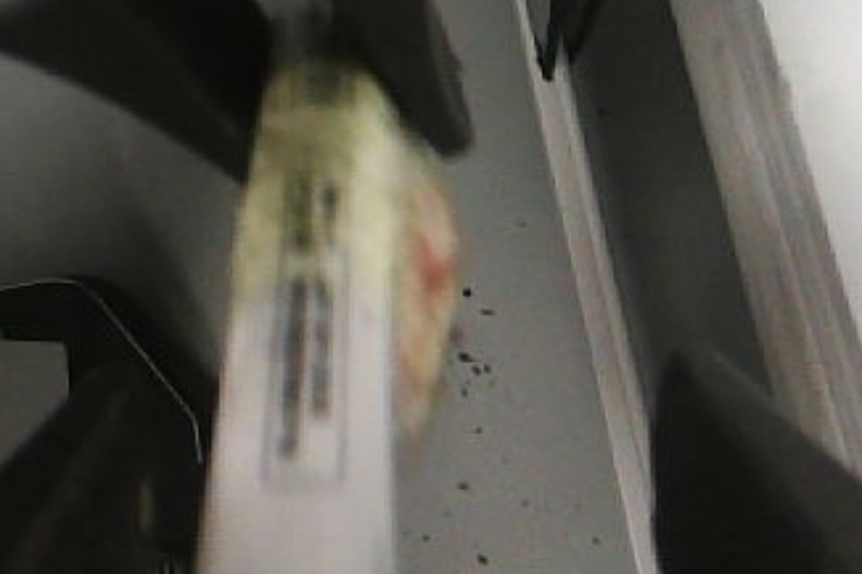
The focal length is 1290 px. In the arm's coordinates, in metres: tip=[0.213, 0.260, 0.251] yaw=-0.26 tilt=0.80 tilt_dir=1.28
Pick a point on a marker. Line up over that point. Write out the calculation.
Marker: at (308, 501)
Spot straight below the gripper: (417, 453)
Offset right in the picture ≈ -0.009 m
Offset up in the picture ≈ -0.006 m
Picture right, in the arm's axes = (cos(yaw), sin(yaw)) = (cos(-0.26), sin(-0.26)) = (0.966, -0.257)
Picture up, in the arm's axes = (-sin(yaw), cos(yaw)) = (0.257, 0.966)
Move = offset right · picture right + offset up · picture up = -0.009 · (0.966, -0.257) + (-0.006) · (0.257, 0.966) = (-0.010, -0.003) m
New position = tip + move = (0.213, 0.260) + (-0.010, -0.003) = (0.203, 0.257) m
Distance to move = √((-0.010)² + (-0.003)²) = 0.010 m
Lined up before the move (within 0.02 m)? 0.010 < 0.02, so yes
